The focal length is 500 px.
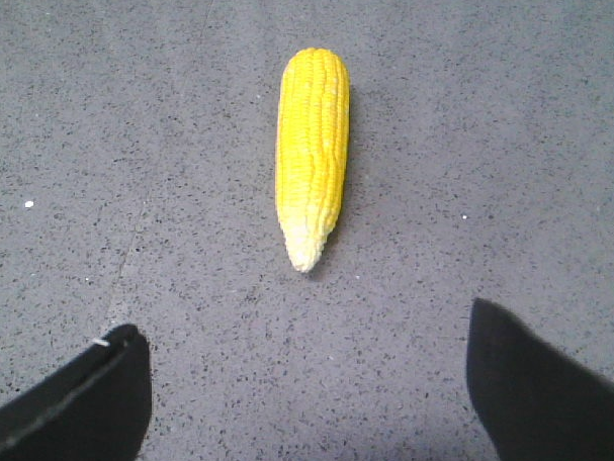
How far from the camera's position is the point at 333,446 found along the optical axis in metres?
0.258

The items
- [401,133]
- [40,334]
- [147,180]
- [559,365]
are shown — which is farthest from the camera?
[401,133]

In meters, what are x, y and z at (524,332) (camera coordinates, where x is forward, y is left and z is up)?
(0.103, -0.044, -0.021)

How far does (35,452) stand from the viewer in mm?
71

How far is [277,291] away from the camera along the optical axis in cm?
30.8

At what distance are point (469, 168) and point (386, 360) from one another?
161mm

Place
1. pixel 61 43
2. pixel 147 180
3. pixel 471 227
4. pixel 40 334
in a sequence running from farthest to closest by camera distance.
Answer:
pixel 61 43 → pixel 147 180 → pixel 471 227 → pixel 40 334

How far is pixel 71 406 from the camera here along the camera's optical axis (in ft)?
0.269

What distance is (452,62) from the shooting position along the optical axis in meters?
0.434

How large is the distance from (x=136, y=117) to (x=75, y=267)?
0.451 ft

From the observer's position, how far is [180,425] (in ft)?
0.866

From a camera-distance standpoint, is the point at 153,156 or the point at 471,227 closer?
the point at 471,227

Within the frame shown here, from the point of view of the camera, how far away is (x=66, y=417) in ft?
0.264

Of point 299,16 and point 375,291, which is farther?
point 299,16

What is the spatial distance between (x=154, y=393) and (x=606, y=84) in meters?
0.417

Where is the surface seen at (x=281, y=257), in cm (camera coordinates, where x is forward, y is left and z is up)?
(32.2, 1.6, -1.7)

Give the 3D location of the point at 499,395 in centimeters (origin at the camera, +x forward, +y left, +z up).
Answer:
(10.3, -3.9, -3.4)

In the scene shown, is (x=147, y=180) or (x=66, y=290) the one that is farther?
(x=147, y=180)

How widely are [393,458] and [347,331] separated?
0.070 metres

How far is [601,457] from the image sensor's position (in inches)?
2.77

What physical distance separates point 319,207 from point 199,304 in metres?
0.093

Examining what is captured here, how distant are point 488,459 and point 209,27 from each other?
0.413 meters

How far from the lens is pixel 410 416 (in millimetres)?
266
